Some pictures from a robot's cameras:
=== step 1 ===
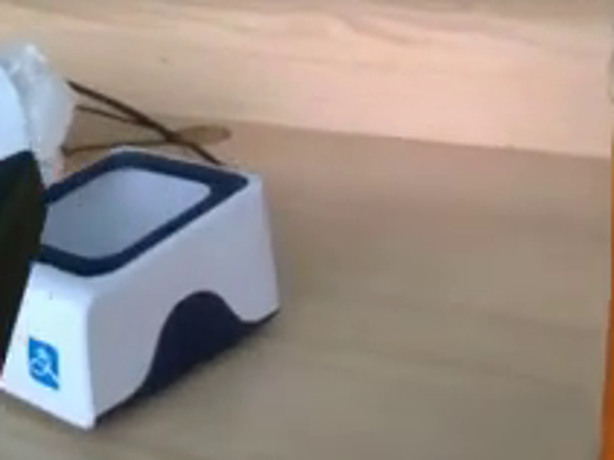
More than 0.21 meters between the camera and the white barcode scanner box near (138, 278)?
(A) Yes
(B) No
A
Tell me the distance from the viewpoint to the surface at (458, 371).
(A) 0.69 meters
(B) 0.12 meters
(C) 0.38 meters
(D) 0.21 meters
C
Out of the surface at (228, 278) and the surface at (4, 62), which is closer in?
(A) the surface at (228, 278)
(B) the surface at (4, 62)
A
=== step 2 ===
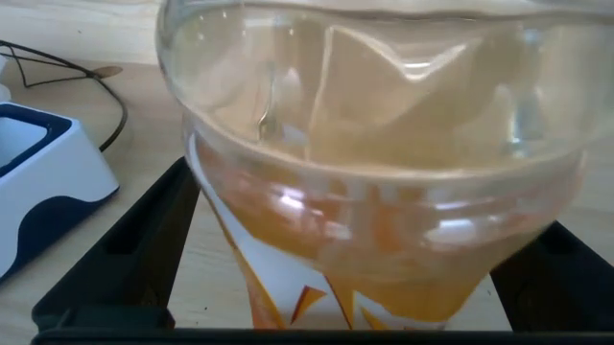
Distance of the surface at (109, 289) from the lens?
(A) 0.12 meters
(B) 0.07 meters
B
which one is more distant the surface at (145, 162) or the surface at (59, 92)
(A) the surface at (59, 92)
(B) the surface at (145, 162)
A
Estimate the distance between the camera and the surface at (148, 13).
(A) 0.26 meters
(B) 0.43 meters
B
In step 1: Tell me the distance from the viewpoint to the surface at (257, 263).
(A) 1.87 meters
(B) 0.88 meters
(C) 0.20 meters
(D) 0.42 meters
D
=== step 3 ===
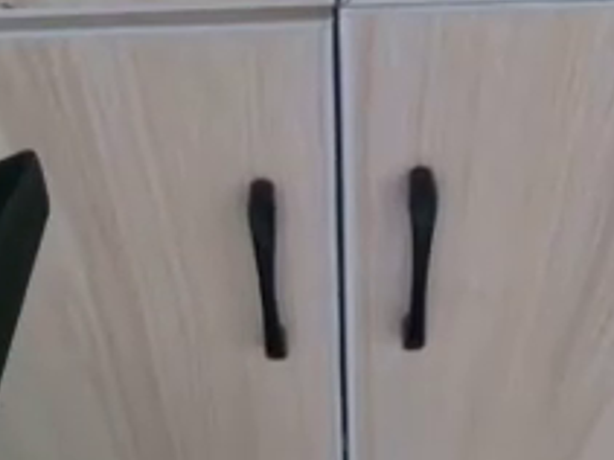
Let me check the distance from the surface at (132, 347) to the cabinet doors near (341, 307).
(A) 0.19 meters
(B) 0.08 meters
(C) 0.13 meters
C
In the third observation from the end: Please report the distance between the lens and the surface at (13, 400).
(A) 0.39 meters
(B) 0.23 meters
A
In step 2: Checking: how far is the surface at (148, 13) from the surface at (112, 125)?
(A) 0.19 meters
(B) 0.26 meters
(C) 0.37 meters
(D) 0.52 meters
A
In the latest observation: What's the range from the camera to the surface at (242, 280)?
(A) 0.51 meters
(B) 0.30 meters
A
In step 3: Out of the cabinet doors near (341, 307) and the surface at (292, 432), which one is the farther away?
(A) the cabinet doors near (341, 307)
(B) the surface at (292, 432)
B
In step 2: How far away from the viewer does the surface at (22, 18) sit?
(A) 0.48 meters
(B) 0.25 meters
A
